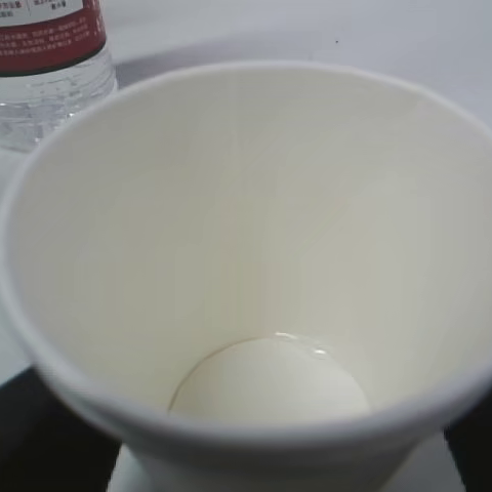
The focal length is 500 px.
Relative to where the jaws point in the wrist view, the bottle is 5 cm up.
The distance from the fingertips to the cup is 2 cm.
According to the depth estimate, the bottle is 20 cm from the camera.
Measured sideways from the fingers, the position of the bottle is 9 cm left.
